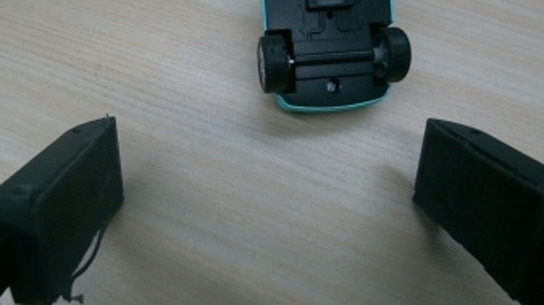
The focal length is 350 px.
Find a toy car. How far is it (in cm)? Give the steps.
Position in the image: (333, 54)
Edges: (263, 16), (391, 10)
Span in the image = √((391 − 263)² + (16 − 10)²) = 128 px
Actual span ≈ 3.8 cm
Depth = focal length × actual span / span in the image = 350 × 3.8 / 128 = 10.4 cm
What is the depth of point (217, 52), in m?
0.125
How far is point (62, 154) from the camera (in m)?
0.066
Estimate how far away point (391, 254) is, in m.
0.093
